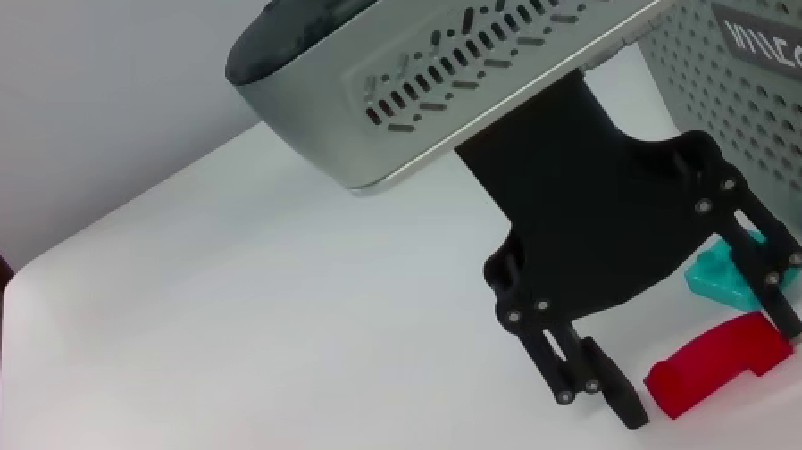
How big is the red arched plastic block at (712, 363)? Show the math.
Physical span: about 4.7 cm
Edges: (652, 394), (777, 332)
Span in the image = sqrt((777 - 652)^2 + (394 - 332)^2) = 140 px
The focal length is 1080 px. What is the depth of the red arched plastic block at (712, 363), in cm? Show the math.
Distance = focal length * physical span / span in the image = 1080 * 4.7 / 140 = 36.3 cm
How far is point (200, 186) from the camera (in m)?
0.708
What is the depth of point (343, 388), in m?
0.461
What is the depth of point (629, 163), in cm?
30.7
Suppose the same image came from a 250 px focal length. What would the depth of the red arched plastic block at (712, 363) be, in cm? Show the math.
Distance = focal length * physical span / span in the image = 250 * 4.7 / 140 = 8.4 cm
